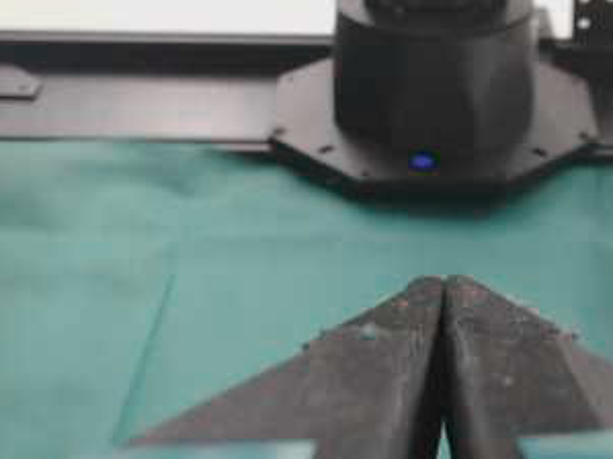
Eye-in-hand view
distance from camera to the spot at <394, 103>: 0.74 metres.
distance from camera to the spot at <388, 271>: 0.67 metres.
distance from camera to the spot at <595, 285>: 0.66 metres.
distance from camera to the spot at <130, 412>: 0.15 metres.
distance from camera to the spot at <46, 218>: 0.73 metres.
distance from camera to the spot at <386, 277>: 0.67 metres.
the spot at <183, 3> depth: 2.54 metres.
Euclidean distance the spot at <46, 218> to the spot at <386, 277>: 0.20 metres.
